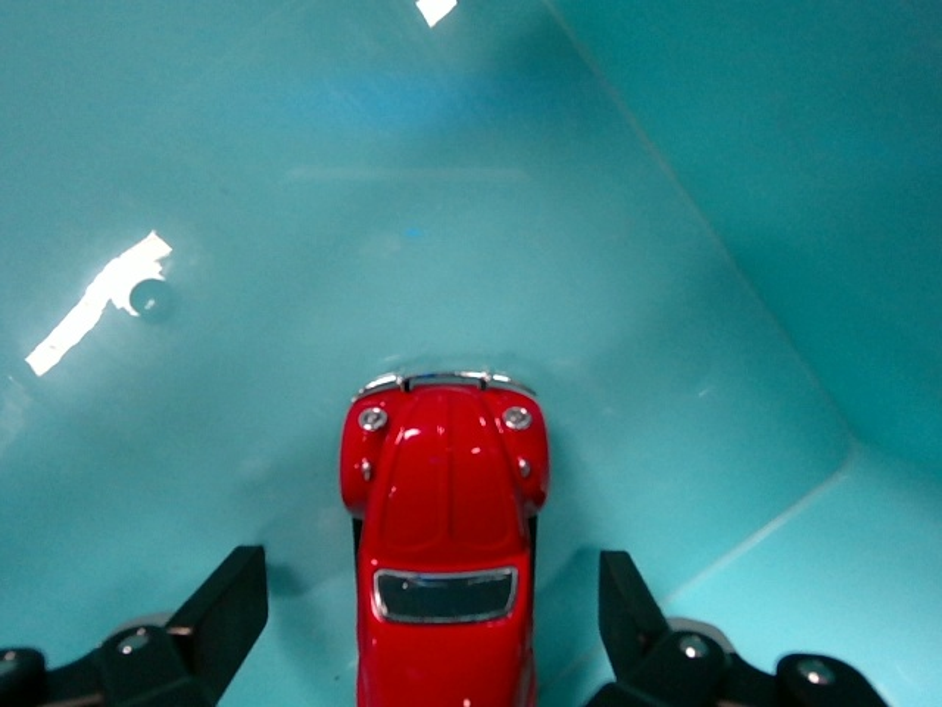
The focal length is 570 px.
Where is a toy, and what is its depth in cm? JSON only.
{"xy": [443, 449], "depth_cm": 11.6}
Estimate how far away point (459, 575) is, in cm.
11.5
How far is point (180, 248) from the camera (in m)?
0.127
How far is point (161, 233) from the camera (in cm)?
12.6
